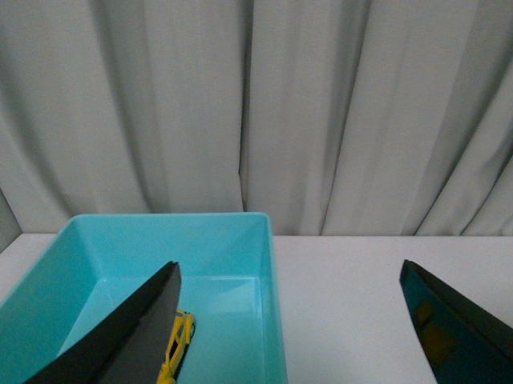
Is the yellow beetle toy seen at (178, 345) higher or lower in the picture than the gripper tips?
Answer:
Lower.
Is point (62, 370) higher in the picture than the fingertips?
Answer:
No.
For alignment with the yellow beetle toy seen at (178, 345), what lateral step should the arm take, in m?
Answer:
0.088 m to the left.
